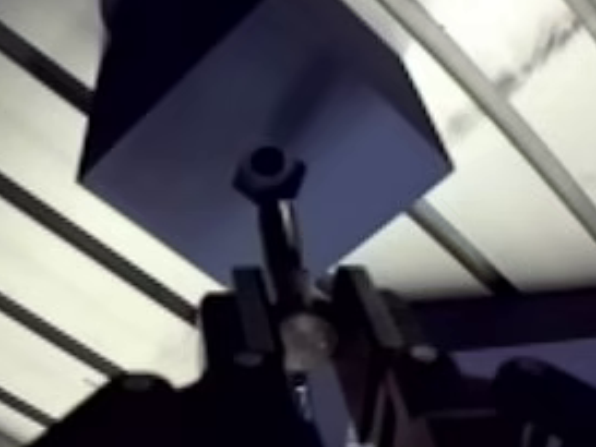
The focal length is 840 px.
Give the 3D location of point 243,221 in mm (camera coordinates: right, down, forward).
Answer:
(-15, -1, 234)

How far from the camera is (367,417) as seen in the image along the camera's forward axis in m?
0.152

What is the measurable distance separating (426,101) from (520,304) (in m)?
0.110

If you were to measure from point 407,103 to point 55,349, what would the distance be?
202mm

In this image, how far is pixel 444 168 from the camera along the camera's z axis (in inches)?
9.12

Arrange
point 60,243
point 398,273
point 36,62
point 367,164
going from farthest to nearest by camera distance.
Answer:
point 398,273
point 60,243
point 36,62
point 367,164

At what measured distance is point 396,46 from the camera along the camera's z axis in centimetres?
28.4

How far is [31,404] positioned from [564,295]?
9.86 inches

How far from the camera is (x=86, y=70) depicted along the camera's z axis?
276 mm

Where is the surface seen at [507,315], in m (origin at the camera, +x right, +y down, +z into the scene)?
(0.090, 0.039, 0.350)

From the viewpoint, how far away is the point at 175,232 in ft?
0.766

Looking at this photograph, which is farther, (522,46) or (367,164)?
(522,46)

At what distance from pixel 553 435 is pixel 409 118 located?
11.4cm

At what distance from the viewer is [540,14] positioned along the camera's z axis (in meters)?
0.283

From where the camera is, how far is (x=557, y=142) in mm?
315

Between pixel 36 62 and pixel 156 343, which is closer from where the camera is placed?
pixel 36 62

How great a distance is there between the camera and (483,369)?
0.361 metres
